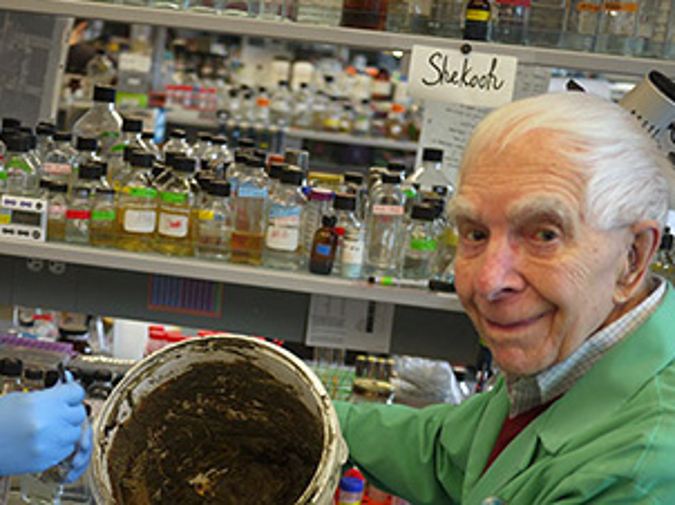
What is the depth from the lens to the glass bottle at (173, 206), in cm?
251.4
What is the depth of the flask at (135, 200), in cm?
252.5
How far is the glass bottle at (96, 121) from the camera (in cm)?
291.4
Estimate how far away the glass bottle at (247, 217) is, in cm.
252.5
